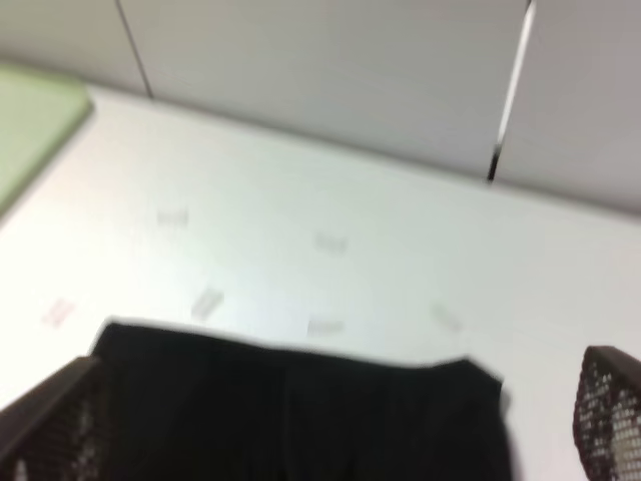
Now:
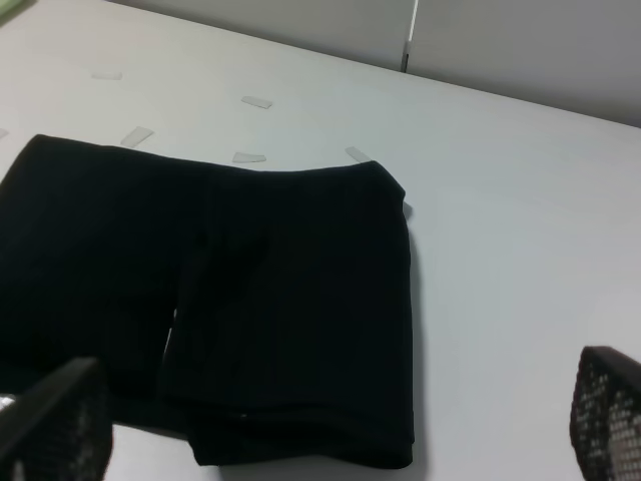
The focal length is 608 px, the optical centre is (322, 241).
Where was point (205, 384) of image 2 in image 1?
out of view
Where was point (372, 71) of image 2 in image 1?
[456, 185]
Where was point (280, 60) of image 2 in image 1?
[353, 176]
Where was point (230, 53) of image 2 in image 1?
[299, 171]
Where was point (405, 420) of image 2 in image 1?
out of view
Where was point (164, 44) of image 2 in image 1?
[228, 164]
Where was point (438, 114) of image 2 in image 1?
[535, 245]
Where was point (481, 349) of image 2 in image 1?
out of view
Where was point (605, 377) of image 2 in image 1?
on the gripper
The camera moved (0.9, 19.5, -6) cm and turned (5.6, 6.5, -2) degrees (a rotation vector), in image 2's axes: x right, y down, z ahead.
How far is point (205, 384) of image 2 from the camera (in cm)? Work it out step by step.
Same point in image 1: out of view, so can't triangulate
Estimated depth ~ 36.5 cm
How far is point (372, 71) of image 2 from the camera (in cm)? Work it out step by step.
Same point in image 1: (456, 185)
Lens distortion: small
Without the rotation = (456, 185) rotated by (-5.6, -6.5, 2) degrees = (386, 249)
Disparity in y = 249 - 71 = 178 px
Pixels from centre = 249 - 241 = 8 px
Depth = (focal length * move down - pixels from centre * move ahead) / disparity = (608 * 19.5 - 8 * (-6)) / 178 = (11856 - (-48)) / 178 = 11904 / 178 = 66.9 cm
